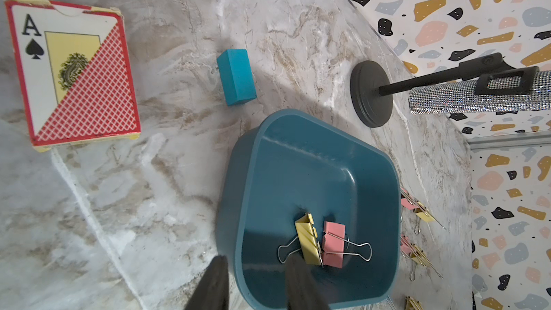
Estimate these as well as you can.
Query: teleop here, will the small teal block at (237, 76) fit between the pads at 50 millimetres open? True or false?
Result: true
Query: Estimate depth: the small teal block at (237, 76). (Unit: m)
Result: 0.236 metres
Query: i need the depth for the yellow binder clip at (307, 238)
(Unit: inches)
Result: 10.7 inches
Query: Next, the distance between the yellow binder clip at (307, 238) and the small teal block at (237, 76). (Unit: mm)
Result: 191 millimetres
